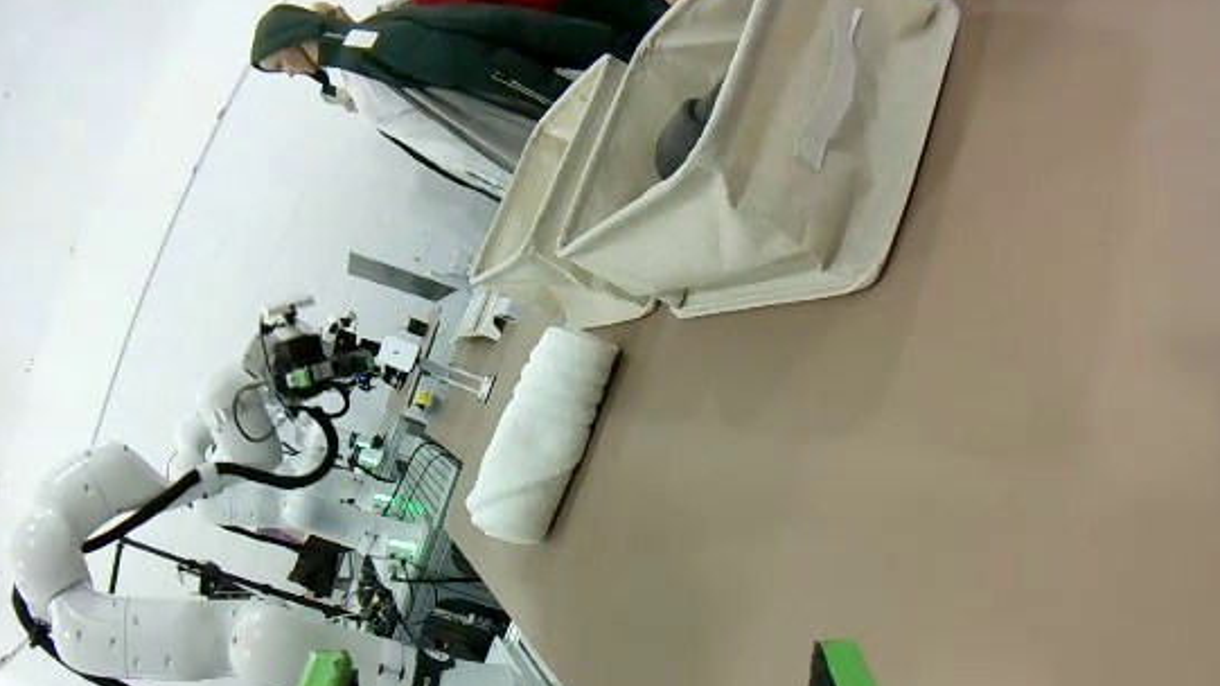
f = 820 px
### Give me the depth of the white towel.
74.8 cm

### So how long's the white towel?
21.0 cm

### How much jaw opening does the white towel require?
8.5 cm

